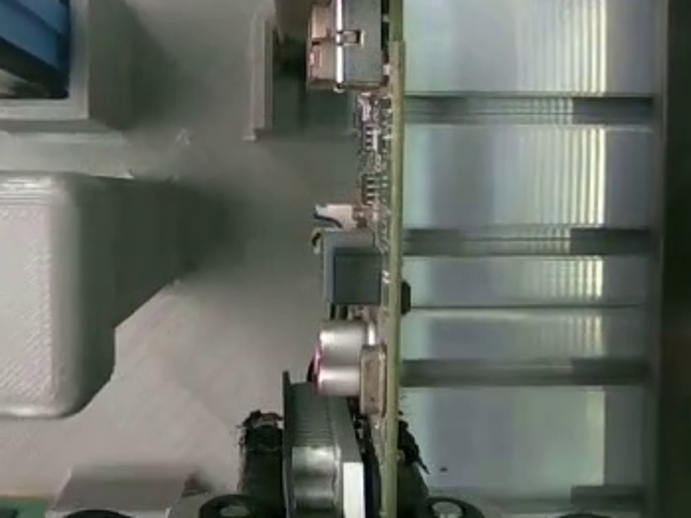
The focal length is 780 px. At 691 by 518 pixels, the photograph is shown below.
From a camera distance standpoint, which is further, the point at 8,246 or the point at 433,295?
the point at 433,295

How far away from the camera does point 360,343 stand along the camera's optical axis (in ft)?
0.42

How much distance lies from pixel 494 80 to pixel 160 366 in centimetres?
13.2

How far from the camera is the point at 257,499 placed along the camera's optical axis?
113 mm

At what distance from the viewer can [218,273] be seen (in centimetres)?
22.9

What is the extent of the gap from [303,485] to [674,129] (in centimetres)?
16.1

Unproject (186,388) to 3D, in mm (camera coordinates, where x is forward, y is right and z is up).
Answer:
(231, -48, -38)

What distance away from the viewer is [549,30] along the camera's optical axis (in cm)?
23.5

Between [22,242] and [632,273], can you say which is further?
[632,273]

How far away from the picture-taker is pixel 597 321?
0.803 feet

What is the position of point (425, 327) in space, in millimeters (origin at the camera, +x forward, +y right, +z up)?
(242, 24, -21)

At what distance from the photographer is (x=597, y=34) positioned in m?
0.24

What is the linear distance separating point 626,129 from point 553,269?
0.157ft

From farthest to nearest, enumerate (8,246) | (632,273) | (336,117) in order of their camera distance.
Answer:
1. (632,273)
2. (336,117)
3. (8,246)

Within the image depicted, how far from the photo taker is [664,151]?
8.84 inches

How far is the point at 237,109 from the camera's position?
224 millimetres
